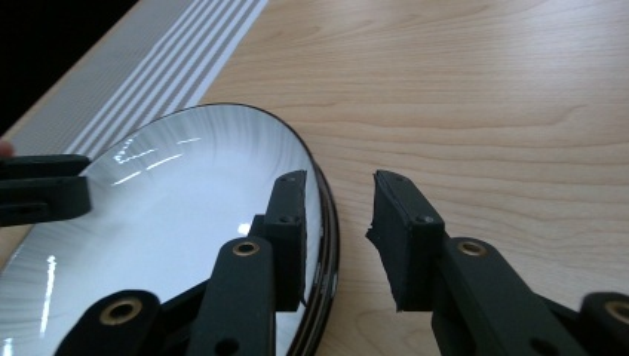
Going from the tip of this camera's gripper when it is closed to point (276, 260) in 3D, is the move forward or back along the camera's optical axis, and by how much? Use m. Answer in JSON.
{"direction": "back", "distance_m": 0.038}

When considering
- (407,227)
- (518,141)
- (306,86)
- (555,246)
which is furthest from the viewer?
(306,86)

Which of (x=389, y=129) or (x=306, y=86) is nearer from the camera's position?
(x=389, y=129)

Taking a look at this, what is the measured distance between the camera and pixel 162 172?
0.200 metres

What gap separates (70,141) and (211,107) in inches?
10.29

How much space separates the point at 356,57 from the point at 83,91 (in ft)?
1.222

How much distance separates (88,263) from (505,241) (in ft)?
0.722

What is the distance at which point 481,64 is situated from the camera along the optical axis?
19.7 cm

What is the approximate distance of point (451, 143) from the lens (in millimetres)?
174

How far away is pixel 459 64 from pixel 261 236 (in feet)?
0.613

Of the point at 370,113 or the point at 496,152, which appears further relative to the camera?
the point at 370,113

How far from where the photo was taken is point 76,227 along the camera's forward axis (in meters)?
0.187

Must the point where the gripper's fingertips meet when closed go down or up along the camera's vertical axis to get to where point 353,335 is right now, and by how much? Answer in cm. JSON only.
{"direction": "down", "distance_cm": 6.0}

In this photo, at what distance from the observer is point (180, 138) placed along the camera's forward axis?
0.630 feet

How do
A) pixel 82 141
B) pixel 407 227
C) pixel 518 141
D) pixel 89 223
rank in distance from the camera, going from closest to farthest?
pixel 407 227
pixel 518 141
pixel 89 223
pixel 82 141

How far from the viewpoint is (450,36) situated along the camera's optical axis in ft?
0.725

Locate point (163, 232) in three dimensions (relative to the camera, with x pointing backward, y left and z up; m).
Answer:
(-0.193, 0.090, -0.032)

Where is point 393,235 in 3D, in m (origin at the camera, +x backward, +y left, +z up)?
(-0.084, -0.021, -0.015)

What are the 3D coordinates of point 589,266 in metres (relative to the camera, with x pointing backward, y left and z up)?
(-0.123, -0.107, -0.034)

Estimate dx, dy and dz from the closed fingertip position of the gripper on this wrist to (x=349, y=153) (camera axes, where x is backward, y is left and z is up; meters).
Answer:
(-0.083, -0.013, 0.024)

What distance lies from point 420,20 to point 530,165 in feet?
0.482

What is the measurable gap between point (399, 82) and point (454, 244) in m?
0.161

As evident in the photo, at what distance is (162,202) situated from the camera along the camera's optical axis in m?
0.201

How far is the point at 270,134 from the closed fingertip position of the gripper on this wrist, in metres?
0.067

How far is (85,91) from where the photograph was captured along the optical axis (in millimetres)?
411

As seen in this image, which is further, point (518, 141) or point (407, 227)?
point (518, 141)

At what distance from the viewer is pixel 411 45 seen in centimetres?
23.0
